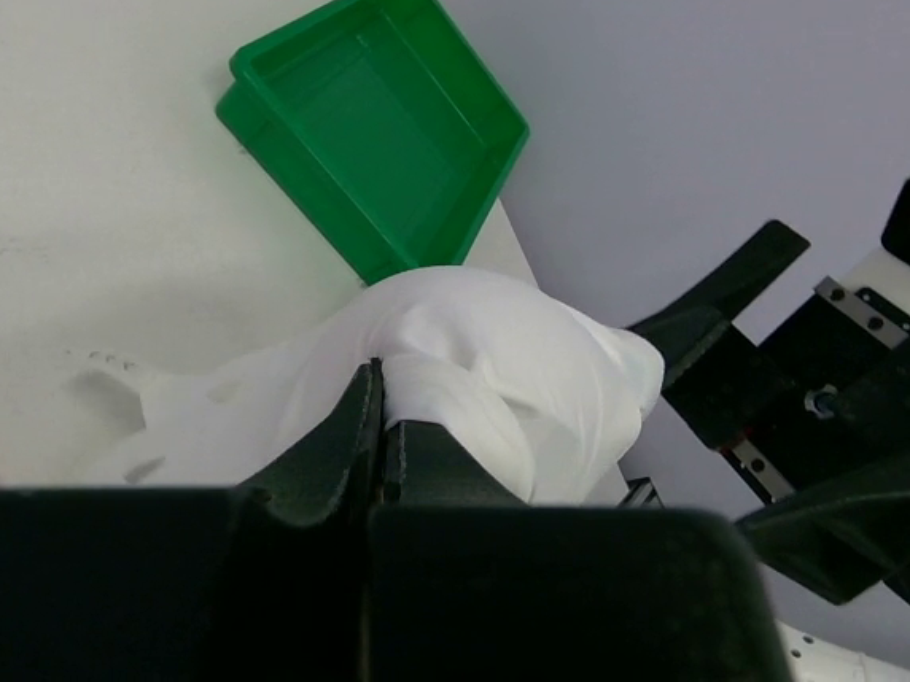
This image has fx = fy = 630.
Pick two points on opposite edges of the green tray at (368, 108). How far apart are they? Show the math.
Physical size ≈ 24.3 cm
Opposite edges: (300, 19), (467, 251)
Size in pixels = √((467 - 300)² + (251 - 19)²) = 286 px
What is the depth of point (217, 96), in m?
0.501
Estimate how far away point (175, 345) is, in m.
0.396
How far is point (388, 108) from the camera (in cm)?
68.4
